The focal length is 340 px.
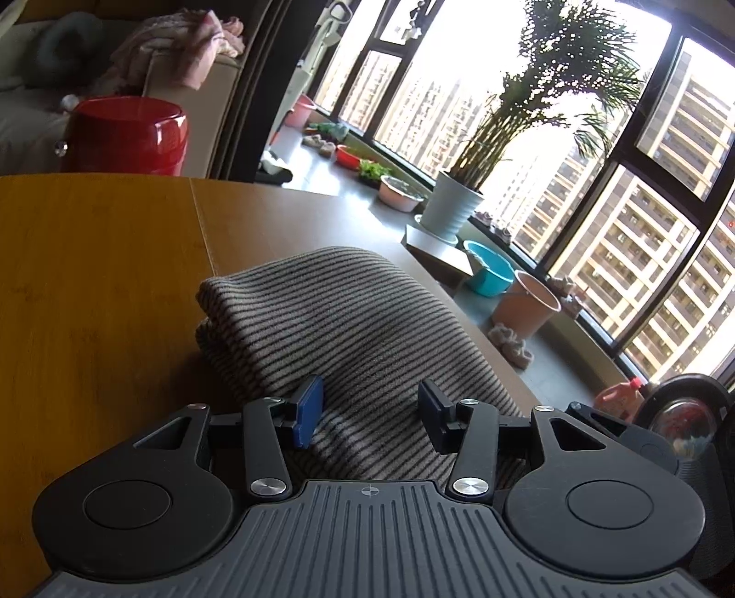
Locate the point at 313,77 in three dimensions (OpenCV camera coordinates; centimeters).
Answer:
(-66.7, -273.6, 348.6)

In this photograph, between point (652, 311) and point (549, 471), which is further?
point (652, 311)

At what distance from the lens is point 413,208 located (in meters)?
2.358

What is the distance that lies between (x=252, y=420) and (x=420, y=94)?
10.050ft

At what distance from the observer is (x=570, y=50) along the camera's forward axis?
132.9 cm

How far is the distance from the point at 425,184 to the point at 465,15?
5.181 feet

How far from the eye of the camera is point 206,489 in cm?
5.6

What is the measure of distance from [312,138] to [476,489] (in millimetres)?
3264

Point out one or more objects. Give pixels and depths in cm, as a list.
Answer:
- bucket (526, 306): 152.6 cm
- potted palm (452, 207): 194.8 cm
- red stool (126, 135): 39.1 cm
- wooden table (101, 285): 19.5 cm

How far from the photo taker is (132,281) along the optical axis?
213 millimetres

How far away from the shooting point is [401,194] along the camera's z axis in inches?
89.72

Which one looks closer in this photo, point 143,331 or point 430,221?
point 143,331

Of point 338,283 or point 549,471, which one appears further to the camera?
point 338,283

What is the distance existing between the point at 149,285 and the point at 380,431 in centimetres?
19.8

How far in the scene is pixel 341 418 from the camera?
13.8 centimetres

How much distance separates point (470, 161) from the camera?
74.36 inches

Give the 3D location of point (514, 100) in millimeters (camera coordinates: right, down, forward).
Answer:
(864, -1200, 1646)

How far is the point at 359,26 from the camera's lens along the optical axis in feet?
9.547
